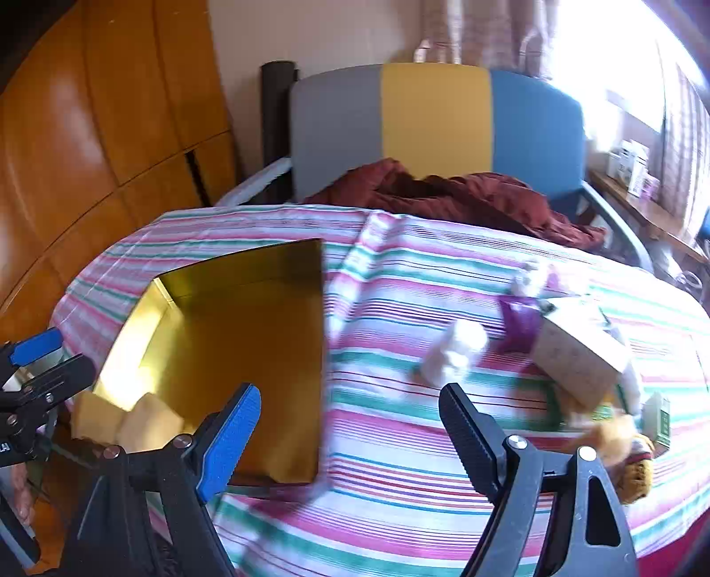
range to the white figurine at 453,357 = 22.0 cm
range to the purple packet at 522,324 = 23.7 cm
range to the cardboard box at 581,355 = 17.2 cm
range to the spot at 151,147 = 74.9 cm
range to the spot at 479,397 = 22.1 cm
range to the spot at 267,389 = 25.2 cm
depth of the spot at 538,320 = 23.6 cm
